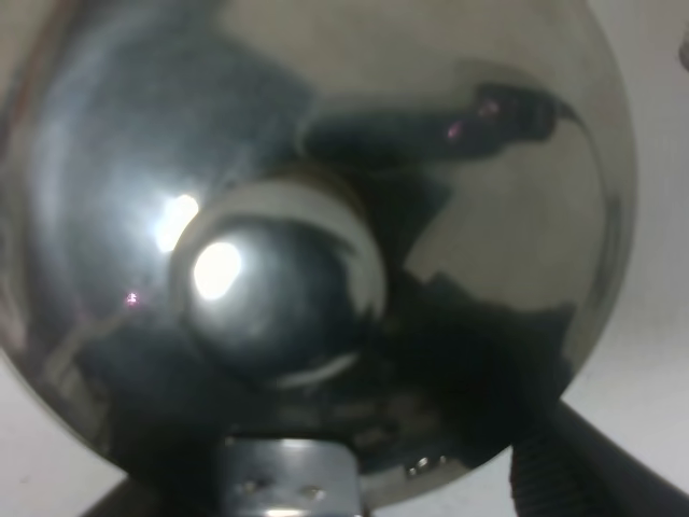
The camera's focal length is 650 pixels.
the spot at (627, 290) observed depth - 162 mm.
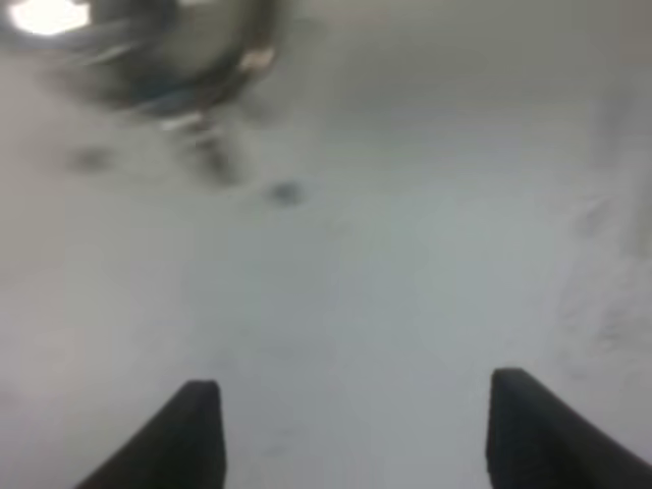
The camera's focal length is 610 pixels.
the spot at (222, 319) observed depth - 240 mm.
